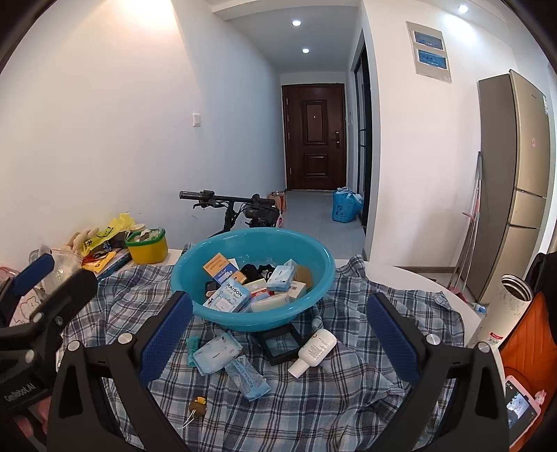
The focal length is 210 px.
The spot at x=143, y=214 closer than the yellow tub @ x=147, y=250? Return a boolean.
False

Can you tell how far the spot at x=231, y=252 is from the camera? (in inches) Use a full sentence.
Relative to the camera, the spot at x=231, y=252 sits at a depth of 23 in.

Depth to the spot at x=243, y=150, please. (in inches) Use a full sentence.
Measured from the camera, the spot at x=243, y=150 is 85 in away.

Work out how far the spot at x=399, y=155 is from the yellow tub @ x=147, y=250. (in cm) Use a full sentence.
Going straight from the spot at x=399, y=155 to the yellow tub @ x=147, y=250 covers 159 cm.

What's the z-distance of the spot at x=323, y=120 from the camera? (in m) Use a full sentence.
The camera sees the spot at x=323, y=120 at a depth of 3.61 m.

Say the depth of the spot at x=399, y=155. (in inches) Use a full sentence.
The camera is separated from the spot at x=399, y=155 by 51 in.

